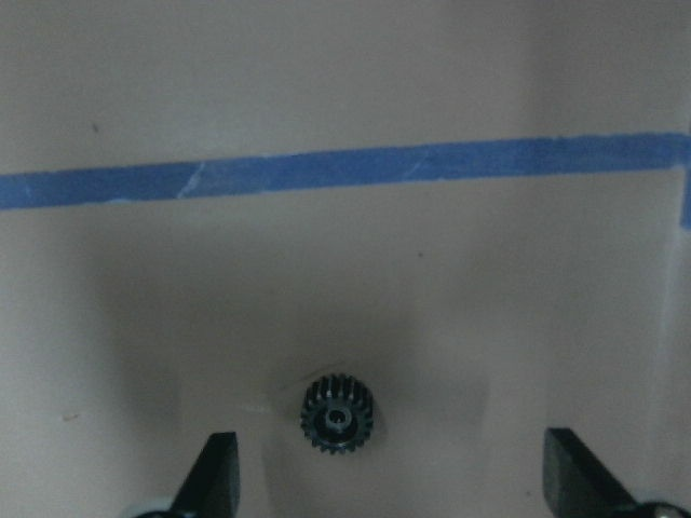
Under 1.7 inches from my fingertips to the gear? Yes
